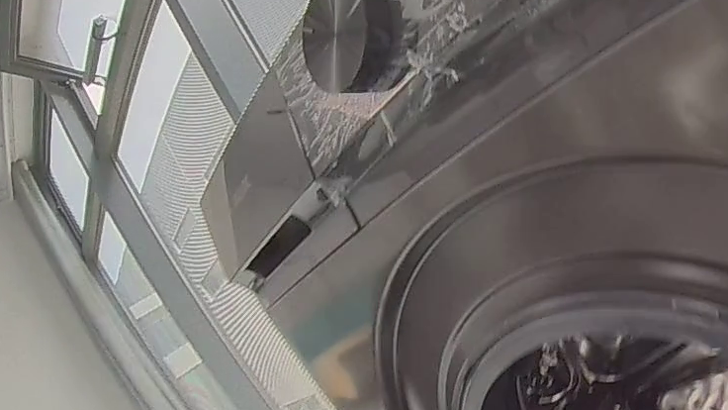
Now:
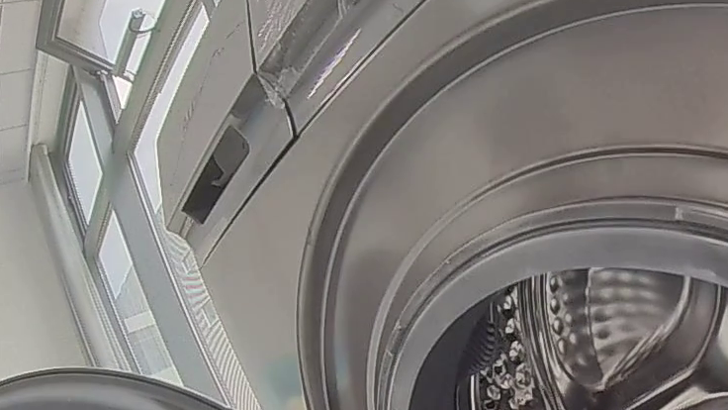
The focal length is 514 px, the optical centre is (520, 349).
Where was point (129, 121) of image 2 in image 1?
[107, 124]
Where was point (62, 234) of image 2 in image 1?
[57, 242]
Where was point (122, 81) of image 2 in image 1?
[93, 87]
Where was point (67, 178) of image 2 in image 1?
[53, 189]
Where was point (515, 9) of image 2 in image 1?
[540, 159]
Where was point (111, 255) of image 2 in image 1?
[108, 251]
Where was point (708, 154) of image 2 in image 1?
[688, 264]
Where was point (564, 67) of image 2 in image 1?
[581, 201]
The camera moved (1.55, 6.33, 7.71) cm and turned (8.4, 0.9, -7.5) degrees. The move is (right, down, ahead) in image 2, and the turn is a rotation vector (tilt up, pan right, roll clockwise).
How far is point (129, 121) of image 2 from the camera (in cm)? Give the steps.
Same point in image 1: (107, 124)
Lens distortion: too large to triangulate
Estimated depth ≈ 202.0 cm
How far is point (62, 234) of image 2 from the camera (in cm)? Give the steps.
Same point in image 1: (57, 242)
Lens distortion: too large to triangulate
Estimated depth ≈ 286.7 cm
